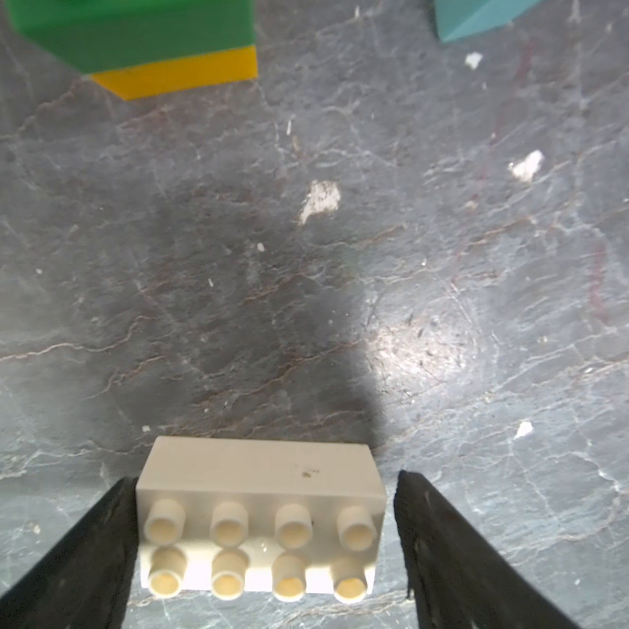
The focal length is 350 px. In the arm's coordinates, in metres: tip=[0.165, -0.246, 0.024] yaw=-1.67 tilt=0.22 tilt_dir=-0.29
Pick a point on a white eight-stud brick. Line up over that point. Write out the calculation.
White eight-stud brick: at (261, 522)
Going straight down, the gripper lands at: (270, 500)
Gap right in the picture ≈ -0.002 m
Gap up in the picture ≈ 0.002 m
Picture right, in the arm's axes = (cos(yaw), sin(yaw)) = (cos(-1.67), sin(-1.67)) = (-0.099, -0.995)
Picture up, in the arm's axes = (-sin(yaw), cos(yaw)) = (0.995, -0.099)
Move = gap right * picture right + gap up * picture up = -0.002 * (-0.099, -0.995) + 0.002 * (0.995, -0.099) = (0.002, 0.002) m
New position = tip + move = (0.165, -0.246) + (0.002, 0.002) = (0.167, -0.244) m
Distance to move = sqrt(0.002^2 + 0.002^2) = 0.003 m
Lined up before moving (within 0.02 m)? 0.003 < 0.02, so yes
